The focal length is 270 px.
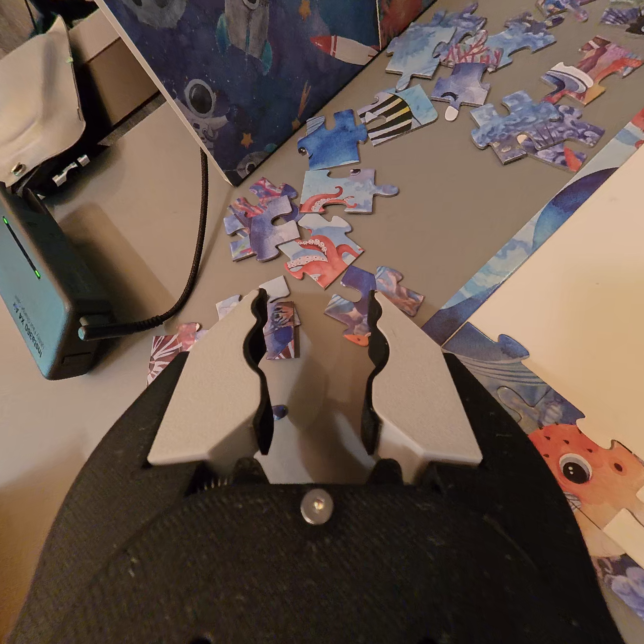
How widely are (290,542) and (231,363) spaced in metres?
0.054

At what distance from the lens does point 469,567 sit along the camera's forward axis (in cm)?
4.3

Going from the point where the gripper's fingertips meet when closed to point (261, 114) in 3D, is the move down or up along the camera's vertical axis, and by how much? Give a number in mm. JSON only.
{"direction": "up", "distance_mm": 118}

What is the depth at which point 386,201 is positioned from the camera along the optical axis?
17.1cm

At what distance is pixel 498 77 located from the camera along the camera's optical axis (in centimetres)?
18.1

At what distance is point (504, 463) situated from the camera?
2.41 inches

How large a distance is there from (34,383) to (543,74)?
0.388 m

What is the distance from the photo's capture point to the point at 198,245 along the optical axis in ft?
0.580

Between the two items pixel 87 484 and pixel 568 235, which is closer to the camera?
pixel 87 484

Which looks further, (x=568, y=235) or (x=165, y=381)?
(x=568, y=235)

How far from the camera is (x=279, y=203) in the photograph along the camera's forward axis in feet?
0.591

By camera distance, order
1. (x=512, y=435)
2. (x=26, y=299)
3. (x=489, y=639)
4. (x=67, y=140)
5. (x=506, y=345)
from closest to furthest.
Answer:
1. (x=489, y=639)
2. (x=512, y=435)
3. (x=506, y=345)
4. (x=26, y=299)
5. (x=67, y=140)

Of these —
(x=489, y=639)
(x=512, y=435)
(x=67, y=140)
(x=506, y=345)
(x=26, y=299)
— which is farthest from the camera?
(x=67, y=140)

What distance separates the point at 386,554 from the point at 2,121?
0.387 metres

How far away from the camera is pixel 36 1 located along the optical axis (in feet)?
3.838

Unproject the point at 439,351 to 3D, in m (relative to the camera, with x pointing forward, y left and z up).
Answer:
(0.094, -0.041, -0.010)

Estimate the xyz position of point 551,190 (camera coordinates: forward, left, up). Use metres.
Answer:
(0.154, -0.131, 0.075)

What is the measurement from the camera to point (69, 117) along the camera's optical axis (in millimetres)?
208

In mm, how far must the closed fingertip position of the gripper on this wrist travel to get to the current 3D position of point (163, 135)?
197

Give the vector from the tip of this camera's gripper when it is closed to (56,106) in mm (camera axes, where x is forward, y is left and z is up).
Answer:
(63, 212, 158)

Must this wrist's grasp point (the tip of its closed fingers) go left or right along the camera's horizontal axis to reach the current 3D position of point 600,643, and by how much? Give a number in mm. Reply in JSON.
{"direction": "right", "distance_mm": 40}

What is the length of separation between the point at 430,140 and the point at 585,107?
0.090 meters

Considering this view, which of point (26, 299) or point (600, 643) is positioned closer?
point (600, 643)

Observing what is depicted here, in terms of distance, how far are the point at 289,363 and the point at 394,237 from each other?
9.9cm

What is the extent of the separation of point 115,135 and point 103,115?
0.026 m

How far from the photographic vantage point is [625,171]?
149 mm

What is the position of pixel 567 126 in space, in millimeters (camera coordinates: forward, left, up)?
(162, -147, 117)
